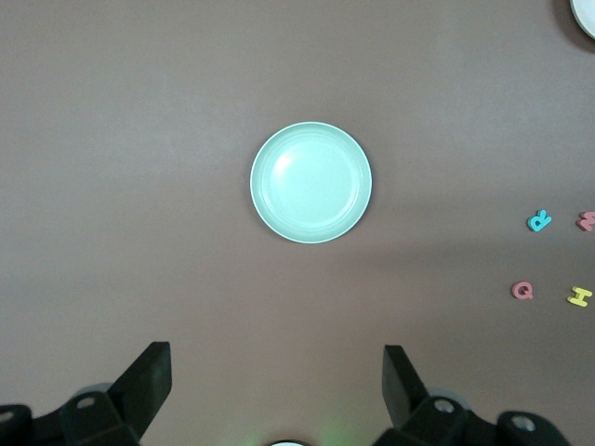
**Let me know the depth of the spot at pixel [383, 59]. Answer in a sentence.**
The distance from the camera to the spot at pixel [383, 59] is 58.3cm.

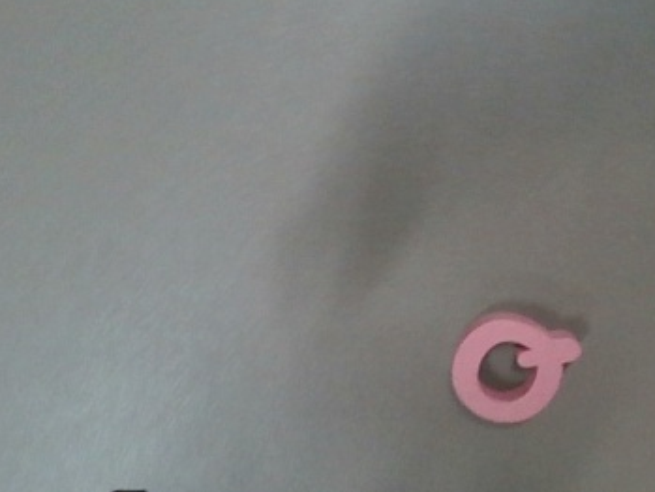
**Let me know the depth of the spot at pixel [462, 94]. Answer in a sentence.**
The distance from the camera to the spot at pixel [462, 94] is 20.5cm.

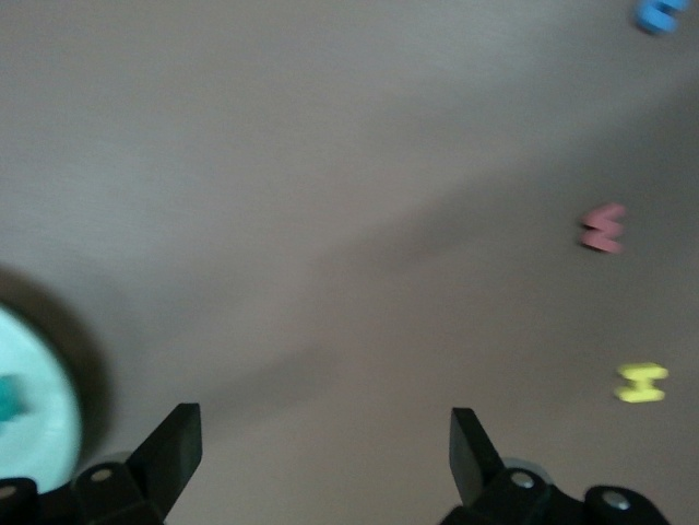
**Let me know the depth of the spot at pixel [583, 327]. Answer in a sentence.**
The distance from the camera to the spot at pixel [583, 327] is 33.4cm.

